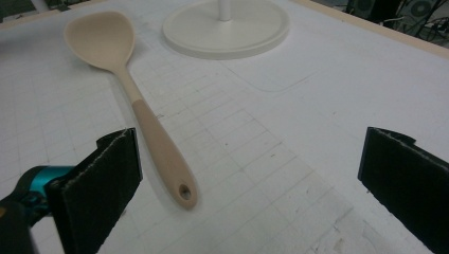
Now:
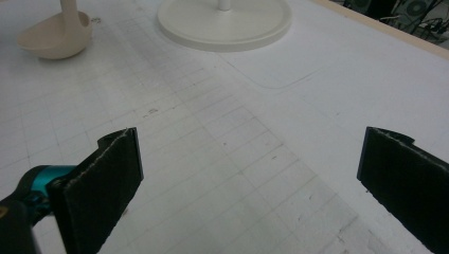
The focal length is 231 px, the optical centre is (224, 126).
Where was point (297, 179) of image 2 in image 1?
[294, 174]
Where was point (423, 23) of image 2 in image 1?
[429, 23]
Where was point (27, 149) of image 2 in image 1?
[46, 154]
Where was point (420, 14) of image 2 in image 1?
[425, 14]
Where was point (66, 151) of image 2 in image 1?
[81, 155]
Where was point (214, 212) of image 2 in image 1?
[216, 206]
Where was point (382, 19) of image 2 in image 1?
[386, 21]
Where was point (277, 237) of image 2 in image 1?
[276, 228]
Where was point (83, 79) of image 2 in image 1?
[95, 90]
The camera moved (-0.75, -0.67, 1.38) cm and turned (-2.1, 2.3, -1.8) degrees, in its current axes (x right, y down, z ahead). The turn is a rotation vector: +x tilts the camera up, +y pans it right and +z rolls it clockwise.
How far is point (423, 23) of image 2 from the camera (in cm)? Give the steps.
In image 1: (429, 23)
Lens distortion: small
With the camera's turn undone = (429, 23) rotated by (2.1, -2.3, 1.8) degrees = (419, 23)
Shift in x = 419 - 423 = -4 px, too small to triangulate
Depth: about 124.2 cm
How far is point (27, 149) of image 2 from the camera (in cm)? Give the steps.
In image 1: (46, 154)
Lens distortion: small
With the camera's turn undone = (46, 154) rotated by (2.1, -2.3, 1.8) degrees = (31, 140)
Shift in y = 140 - 149 = -9 px, too small to triangulate
Depth: about 20.3 cm
